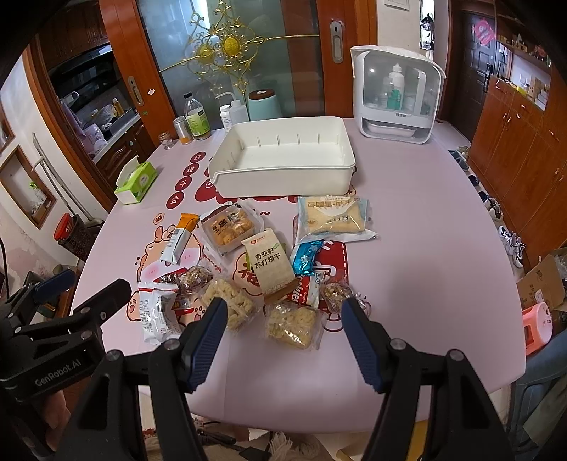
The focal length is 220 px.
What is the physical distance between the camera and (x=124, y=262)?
43.2cm

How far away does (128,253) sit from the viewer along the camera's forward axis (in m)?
0.447

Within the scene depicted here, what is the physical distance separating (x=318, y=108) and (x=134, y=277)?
2.638 ft

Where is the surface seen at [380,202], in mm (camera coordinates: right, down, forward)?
(210, -90, 431)

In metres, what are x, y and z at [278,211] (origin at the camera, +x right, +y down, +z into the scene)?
(-0.013, -0.067, 0.449)

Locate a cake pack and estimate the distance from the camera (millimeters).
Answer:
[331, 216], 380 millimeters

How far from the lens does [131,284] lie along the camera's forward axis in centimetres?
39.4

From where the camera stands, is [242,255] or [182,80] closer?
[242,255]

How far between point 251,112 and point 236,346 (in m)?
0.672

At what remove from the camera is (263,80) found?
0.610 m

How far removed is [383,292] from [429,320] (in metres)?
0.099

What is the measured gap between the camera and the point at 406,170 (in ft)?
1.586

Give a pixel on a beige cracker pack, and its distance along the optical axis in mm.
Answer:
(270, 264), 347 mm

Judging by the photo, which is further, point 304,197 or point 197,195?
point 197,195

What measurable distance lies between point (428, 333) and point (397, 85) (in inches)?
24.54

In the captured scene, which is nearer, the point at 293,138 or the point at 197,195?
the point at 197,195

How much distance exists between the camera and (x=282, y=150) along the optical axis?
1.898ft

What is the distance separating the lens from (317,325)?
0.299 metres

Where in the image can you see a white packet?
(156, 315)

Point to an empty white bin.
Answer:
[284, 166]

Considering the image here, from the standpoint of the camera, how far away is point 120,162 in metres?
1.211
